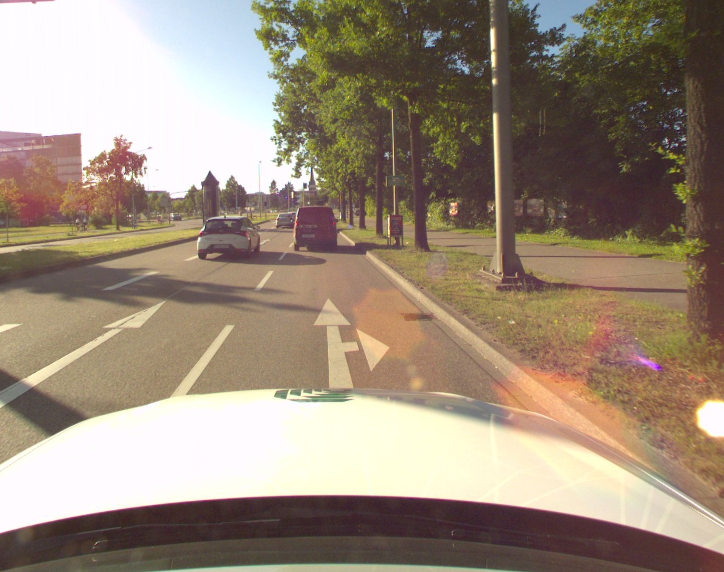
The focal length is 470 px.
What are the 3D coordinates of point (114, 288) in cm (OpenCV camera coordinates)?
(-518, 6, 946)

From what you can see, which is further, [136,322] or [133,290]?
[133,290]

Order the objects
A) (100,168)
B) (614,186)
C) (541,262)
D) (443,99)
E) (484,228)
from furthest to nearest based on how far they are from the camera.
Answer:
1. (100,168)
2. (484,228)
3. (614,186)
4. (443,99)
5. (541,262)

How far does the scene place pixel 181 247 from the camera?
69.0ft

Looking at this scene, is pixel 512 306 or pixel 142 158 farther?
pixel 142 158

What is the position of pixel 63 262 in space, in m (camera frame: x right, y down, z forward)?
(-8.78, -0.62, 13.01)

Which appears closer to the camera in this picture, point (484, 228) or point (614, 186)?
point (614, 186)

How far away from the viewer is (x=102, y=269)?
12.7 m

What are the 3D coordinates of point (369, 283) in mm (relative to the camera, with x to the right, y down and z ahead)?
(104, -85, 10149)

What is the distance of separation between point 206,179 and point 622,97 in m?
33.8

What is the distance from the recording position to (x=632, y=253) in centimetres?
1263

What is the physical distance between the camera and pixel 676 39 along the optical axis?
405cm

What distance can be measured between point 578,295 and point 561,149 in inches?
473

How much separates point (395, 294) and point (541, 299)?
243 centimetres

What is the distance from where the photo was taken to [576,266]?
1106 cm

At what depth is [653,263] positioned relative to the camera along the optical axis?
10959 millimetres

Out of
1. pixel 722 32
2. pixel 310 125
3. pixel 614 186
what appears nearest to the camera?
pixel 722 32

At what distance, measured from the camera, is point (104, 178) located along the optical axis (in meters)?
48.5

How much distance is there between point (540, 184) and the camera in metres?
19.8

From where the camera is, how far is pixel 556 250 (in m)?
14.4

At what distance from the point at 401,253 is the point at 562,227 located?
430 inches

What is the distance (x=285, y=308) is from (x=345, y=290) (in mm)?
1915

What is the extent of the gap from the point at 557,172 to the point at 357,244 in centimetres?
834
